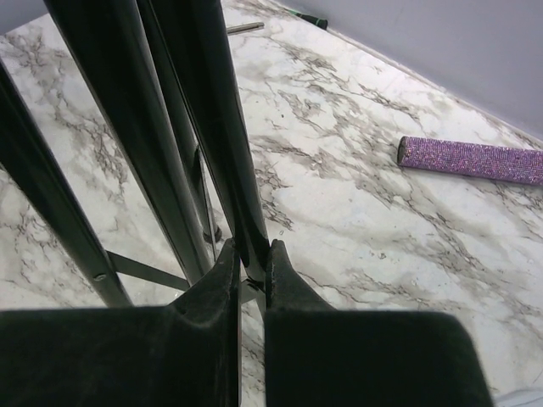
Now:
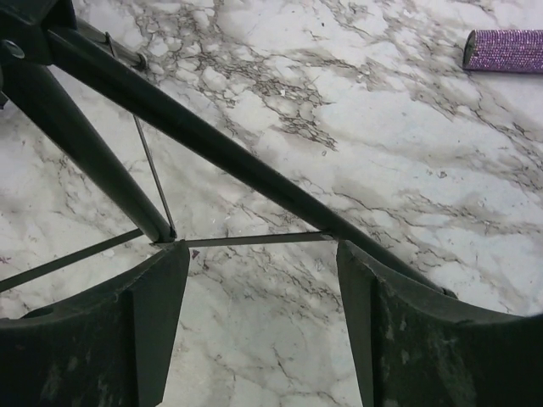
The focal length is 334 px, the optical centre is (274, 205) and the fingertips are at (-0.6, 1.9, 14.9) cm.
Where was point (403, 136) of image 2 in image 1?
[350, 220]
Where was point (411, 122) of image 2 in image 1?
[356, 208]
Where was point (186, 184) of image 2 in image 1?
[150, 256]
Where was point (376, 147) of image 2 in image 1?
[327, 229]
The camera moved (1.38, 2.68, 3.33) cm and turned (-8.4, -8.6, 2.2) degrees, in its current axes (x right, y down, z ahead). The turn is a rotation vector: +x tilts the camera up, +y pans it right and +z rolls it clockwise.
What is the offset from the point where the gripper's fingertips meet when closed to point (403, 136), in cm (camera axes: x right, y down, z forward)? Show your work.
Same point in image 1: (350, 220)
Lens distortion: small
With the camera's turn undone = (350, 220) rotated by (8.4, 8.6, -2.2) degrees = (405, 166)
Parallax in y = 166 - 136 = 30 px
Pixels from centre = 166 - 205 = -39 px
Depth = (focal length × move down - pixels from centre × move ahead) / parallax = (334 × 2.68 - (-39) × 3.33) / 30 = (895.12 - (-129.87)) / 30 = 1024.99 / 30 = 34.2 cm
Right of the camera ≈ 13.4 cm
Down from the camera ≈ -7.1 cm
Offset = (right, down, depth) - fingertips = (13.4, -7.1, 34.2) - (-0.6, 1.9, 14.9) = (14.0, -9.0, 19.3) cm
Between the fingers? no
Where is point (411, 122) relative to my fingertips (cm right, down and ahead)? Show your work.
Same point in image 1: (356, 208)
Lens distortion: small
With the camera's turn undone = (356, 208) rotated by (8.4, 8.6, -2.2) degrees = (412, 153)
Parallax in y = 153 - 122 = 31 px
Pixels from centre = 153 - 205 = -52 px
Depth = (focal length × move down - pixels from centre × move ahead) / parallax = (334 × 2.68 - (-52) × 3.33) / 31 = (895.12 - (-173.16)) / 31 = 1068.28 / 31 = 34.5 cm
Right of the camera ≈ 14.3 cm
Down from the camera ≈ -8.7 cm
Offset = (right, down, depth) - fingertips = (14.3, -8.7, 34.5) - (-0.6, 1.9, 14.9) = (14.9, -10.6, 19.6) cm
Between the fingers? no
